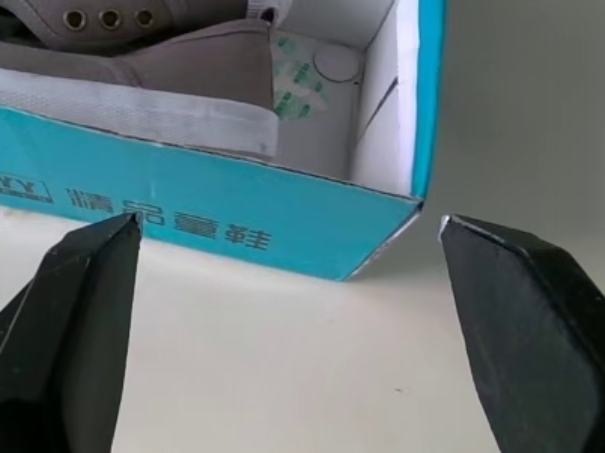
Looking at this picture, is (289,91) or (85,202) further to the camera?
(289,91)

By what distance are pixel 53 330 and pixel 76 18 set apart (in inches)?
7.02

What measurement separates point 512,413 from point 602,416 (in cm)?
1.9

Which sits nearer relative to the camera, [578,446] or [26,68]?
[578,446]

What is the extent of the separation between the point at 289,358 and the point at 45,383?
0.17 meters

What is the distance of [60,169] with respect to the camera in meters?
0.19

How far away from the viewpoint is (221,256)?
24.1 cm

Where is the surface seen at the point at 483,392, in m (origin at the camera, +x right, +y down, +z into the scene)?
(0.027, 0.025, 0.092)

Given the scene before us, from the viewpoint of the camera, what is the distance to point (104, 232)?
87 millimetres

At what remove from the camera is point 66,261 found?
7.6 cm

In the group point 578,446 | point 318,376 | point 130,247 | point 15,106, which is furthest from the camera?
point 318,376

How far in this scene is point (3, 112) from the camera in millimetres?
163

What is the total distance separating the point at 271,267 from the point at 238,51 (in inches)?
3.38

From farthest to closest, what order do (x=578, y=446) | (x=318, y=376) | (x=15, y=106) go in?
(x=318, y=376) > (x=15, y=106) > (x=578, y=446)

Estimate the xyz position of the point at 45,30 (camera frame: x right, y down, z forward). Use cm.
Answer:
(-9.4, -7.2, 20.6)

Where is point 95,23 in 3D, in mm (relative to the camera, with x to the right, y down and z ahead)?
(-77, -76, 212)

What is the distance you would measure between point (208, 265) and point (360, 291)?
0.06 meters

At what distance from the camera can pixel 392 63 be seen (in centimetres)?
23.9

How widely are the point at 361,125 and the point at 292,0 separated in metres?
0.07

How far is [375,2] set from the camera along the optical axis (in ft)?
0.87

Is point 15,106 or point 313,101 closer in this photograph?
point 15,106

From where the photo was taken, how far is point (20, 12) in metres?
0.20

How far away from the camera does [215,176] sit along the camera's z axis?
6.98 inches
